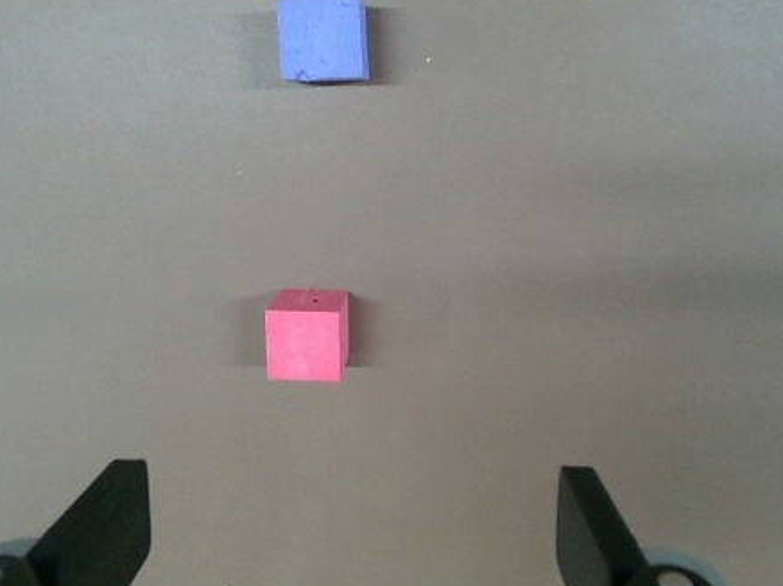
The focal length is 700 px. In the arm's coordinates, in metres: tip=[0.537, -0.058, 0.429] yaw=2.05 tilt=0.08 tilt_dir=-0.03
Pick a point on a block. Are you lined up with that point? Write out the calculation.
Block: pixel (307, 319)
Going straight down, the gripper lands at: (406, 233)
Gap right in the picture ≈ -0.078 m
Gap up in the picture ≈ -0.060 m
Picture right, in the arm's axes = (cos(yaw), sin(yaw)) = (cos(2.05), sin(2.05)) = (-0.461, 0.887)
Picture up, in the arm's axes = (-sin(yaw), cos(yaw)) = (-0.887, -0.461)
Move = gap right × picture right + gap up × picture up = -0.078 × (-0.461, 0.887) + (-0.060) × (-0.887, -0.461) = (0.089, -0.042) m
New position = tip + move = (0.537, -0.058) + (0.089, -0.042) = (0.626, -0.100) m
Length of the move = √(0.089² + (-0.042)²) = 0.098 m
Lined up (within 0.02 m)? 0.098 ≥ 0.02, so no
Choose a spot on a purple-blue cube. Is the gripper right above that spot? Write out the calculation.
Purple-blue cube: pixel (323, 33)
Going straight down, the gripper lands at: (406, 233)
Gap right in the picture ≈ -0.055 m
Gap up in the picture ≈ 0.158 m
Picture right, in the arm's axes = (cos(yaw), sin(yaw)) = (cos(2.05), sin(2.05)) = (-0.461, 0.887)
Picture up, in the arm's axes = (-sin(yaw), cos(yaw)) = (-0.887, -0.461)
Move = gap right × picture right + gap up × picture up = -0.055 × (-0.461, 0.887) + 0.158 × (-0.887, -0.461) = (-0.115, -0.122) m
New position = tip + move = (0.537, -0.058) + (-0.115, -0.122) = (0.422, -0.180) m
Length of the move = √((-0.115)² + (-0.122)²) = 0.168 m
Lined up (within 0.02 m)? 0.168 ≥ 0.02, so no
